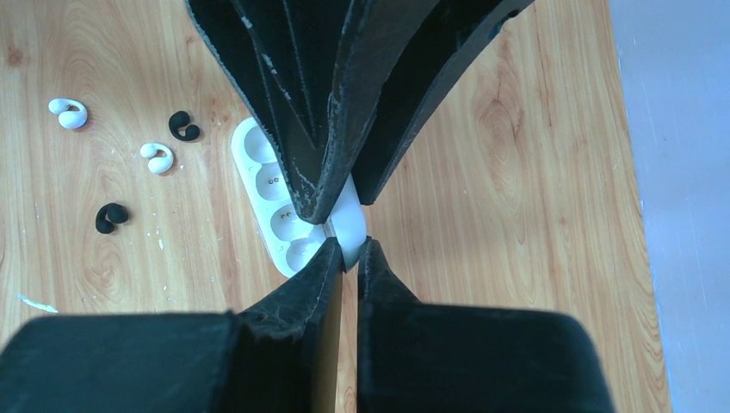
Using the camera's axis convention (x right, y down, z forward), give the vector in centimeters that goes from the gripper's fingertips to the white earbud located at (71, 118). (-23.6, -9.0, 15.7)
